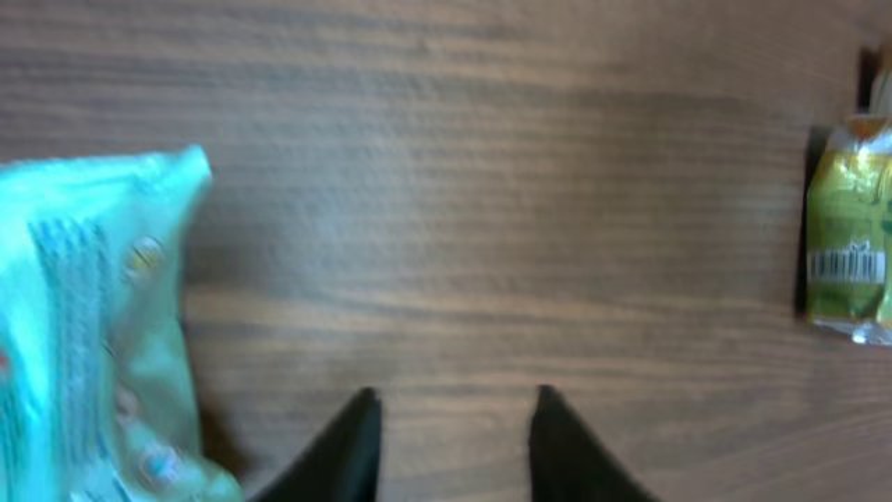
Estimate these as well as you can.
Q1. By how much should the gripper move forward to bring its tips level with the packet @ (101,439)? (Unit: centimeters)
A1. 1.0

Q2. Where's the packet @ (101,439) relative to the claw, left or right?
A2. left

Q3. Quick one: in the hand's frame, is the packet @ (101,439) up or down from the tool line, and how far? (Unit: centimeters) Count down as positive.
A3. 2.1

